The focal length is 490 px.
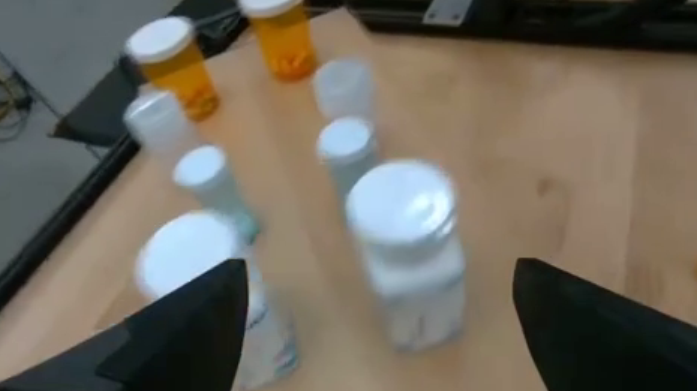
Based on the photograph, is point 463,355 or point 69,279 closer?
point 463,355

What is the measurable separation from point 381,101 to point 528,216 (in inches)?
7.32

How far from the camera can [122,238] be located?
20.04 inches

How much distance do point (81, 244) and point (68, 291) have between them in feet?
0.184

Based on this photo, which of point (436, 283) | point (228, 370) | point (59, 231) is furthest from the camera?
point (59, 231)

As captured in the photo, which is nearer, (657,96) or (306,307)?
(306,307)

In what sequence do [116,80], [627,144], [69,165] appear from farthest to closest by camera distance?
[116,80] → [69,165] → [627,144]

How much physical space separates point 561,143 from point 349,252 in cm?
31.1

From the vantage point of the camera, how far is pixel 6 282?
1.576ft

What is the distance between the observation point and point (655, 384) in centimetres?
6.7

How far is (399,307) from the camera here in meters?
0.194

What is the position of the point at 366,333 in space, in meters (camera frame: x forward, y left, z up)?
(0.241, -0.009, -0.068)

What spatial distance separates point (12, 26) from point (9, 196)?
1.683 meters

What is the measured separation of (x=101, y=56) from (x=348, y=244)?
2748mm

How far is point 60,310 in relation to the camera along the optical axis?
464 millimetres

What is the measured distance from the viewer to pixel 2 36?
2.937m

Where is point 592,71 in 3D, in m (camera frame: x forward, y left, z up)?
(0.543, -0.272, 0.138)

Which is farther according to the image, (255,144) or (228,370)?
(255,144)

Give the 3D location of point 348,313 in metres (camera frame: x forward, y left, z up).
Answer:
(0.249, 0.000, -0.061)

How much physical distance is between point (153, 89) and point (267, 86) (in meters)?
0.106

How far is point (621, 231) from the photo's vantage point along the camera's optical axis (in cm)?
41.2

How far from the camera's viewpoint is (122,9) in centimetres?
287.2

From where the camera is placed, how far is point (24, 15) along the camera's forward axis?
121.00 inches
